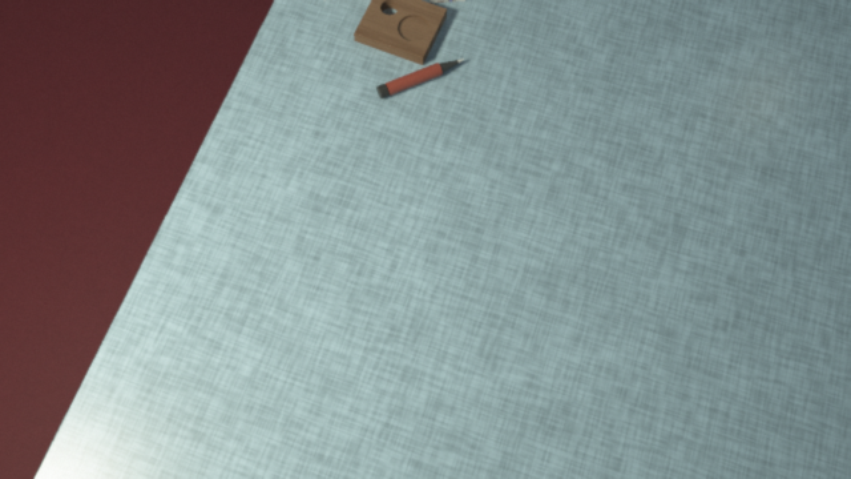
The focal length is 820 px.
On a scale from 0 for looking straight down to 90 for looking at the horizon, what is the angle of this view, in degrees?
roughly 21 deg

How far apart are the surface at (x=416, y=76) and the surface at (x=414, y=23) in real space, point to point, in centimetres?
roughly 7.3 cm

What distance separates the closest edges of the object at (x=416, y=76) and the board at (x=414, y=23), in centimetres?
roughly 0.9 cm

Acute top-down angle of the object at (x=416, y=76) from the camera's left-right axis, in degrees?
roughly 25 deg

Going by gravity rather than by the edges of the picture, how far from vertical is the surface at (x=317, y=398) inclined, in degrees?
roughly 90 deg

